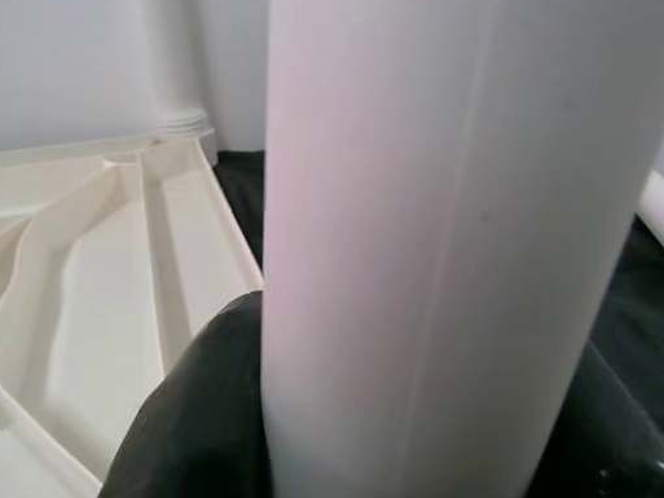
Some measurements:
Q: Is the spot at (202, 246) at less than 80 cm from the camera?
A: Yes
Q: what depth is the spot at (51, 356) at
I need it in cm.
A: 23
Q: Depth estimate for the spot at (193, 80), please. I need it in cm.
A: 51
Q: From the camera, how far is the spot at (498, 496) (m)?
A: 0.06
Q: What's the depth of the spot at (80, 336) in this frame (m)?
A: 0.25
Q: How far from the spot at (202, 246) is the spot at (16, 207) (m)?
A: 0.22
